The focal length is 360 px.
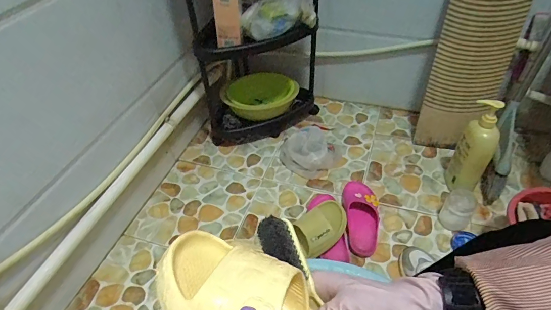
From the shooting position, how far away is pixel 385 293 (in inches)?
12.78

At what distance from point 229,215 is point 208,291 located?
0.71m

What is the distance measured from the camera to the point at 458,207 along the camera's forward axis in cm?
86.6

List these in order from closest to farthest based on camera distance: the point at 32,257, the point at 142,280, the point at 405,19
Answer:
the point at 32,257, the point at 142,280, the point at 405,19

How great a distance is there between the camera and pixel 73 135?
0.87 metres

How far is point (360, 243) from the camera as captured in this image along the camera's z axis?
889 millimetres

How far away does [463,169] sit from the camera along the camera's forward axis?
95.2cm

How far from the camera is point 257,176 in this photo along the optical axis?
111.1cm

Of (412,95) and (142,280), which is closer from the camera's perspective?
(142,280)

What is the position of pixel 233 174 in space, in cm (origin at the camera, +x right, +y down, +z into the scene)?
(-13.0, 6.2, 111.3)

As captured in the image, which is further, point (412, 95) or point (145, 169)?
point (412, 95)

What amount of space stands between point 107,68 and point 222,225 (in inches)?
19.07

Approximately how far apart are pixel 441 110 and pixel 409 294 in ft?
2.79

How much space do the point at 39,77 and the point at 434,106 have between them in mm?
1009

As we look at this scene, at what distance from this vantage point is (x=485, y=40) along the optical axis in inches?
39.40

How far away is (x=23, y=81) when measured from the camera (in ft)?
2.55

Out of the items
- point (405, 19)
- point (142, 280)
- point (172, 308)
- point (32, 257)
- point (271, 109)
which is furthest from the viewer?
point (271, 109)

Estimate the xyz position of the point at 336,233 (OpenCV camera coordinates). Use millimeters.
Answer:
(148, 190, 847)

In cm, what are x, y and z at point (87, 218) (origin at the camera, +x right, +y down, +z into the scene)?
(-45.2, 15.3, 86.9)

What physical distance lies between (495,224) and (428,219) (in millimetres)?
169

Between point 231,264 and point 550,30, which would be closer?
point 231,264

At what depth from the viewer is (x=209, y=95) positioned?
1057 millimetres

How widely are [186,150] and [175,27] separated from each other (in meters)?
0.41
